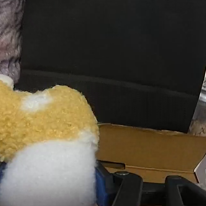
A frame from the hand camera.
Input: camera distance: pixel [98, 107] less than the yellow-and-white plush toy at [23, 128]? Answer yes or no.
Output: no
Input: Order pixel [110, 186] and pixel [161, 5] by distance to the camera: which is closest?
Output: pixel [110, 186]
Input: Judging from the image, how far is the yellow-and-white plush toy at [23, 128] from pixel [110, 186]?
Output: 56 mm
Input: What's the difference between how far pixel [147, 177] is and how far pixel [45, 33] is from the camera?
Output: 49 mm
Input: How far into the scene is pixel [178, 88], counting from the camera?
Output: 319 mm
Input: Depth estimate for pixel [134, 41], please.
Output: 297 mm
Input: I want to know how far pixel [45, 33] is from pixel [178, 88].
Output: 191 mm
